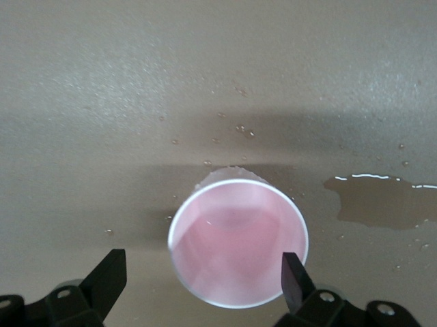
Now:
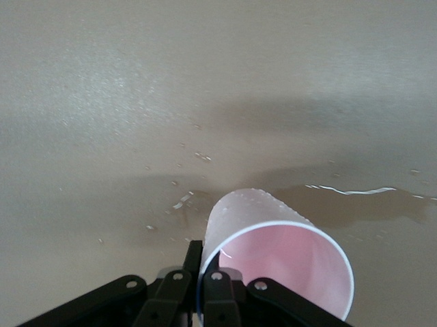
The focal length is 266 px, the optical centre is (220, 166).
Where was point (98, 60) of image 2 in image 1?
[123, 0]
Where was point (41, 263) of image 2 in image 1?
[34, 255]
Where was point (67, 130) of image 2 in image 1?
[77, 88]
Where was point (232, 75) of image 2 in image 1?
[288, 29]
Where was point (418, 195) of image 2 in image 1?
out of view
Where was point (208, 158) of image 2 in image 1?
[250, 133]
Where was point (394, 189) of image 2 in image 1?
out of view
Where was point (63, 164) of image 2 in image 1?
[69, 131]
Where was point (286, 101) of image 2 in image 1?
[352, 66]
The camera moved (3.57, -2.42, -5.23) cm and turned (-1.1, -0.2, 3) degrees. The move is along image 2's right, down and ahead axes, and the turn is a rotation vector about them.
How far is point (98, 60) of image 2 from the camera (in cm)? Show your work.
Same point in image 1: (123, 0)
Lens distortion: small
With the camera's turn undone = (123, 0) rotated by (1.1, 0.2, -3) degrees = (114, -2)
Parallax in y = -2 - 60 = -62 px
Pixels from centre = -2 - 166 = -168 px
Depth = (focal length * move down - pixels from centre * move ahead) / parallax = (266 * (-2.42) - (-168) * (-5.23)) / (-62) = (-643.72 - 878.64) / (-62) = -1522.36 / (-62) = 24.6 cm
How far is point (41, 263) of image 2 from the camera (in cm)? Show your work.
Same point in image 1: (34, 255)
Lens distortion: small
With the camera's turn undone = (34, 255) rotated by (1.1, 0.2, -3) degrees = (41, 259)
Parallax in y = 259 - 263 = -4 px, too small to triangulate
Estimated depth: about 29.0 cm
